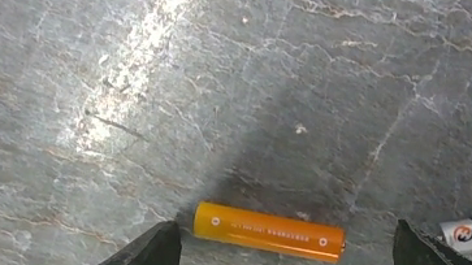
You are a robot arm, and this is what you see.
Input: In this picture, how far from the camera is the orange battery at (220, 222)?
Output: Roughly 0.144m.
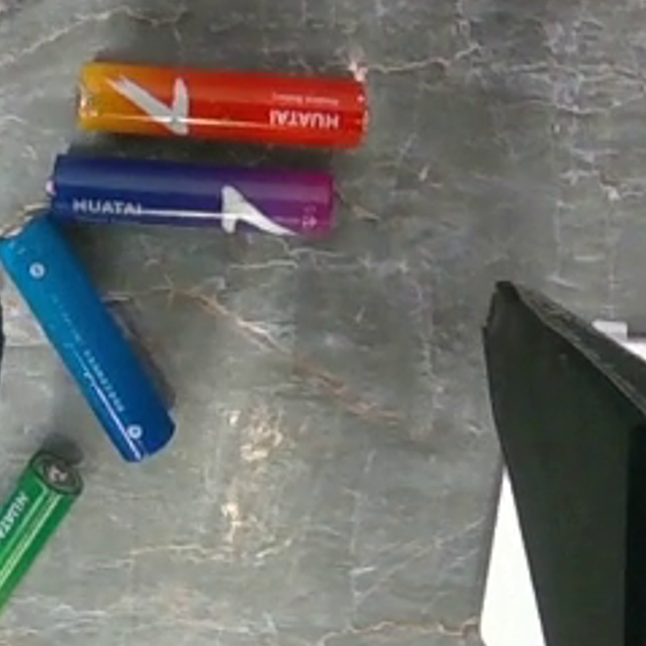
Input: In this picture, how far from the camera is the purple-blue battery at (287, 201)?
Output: Roughly 0.160m.
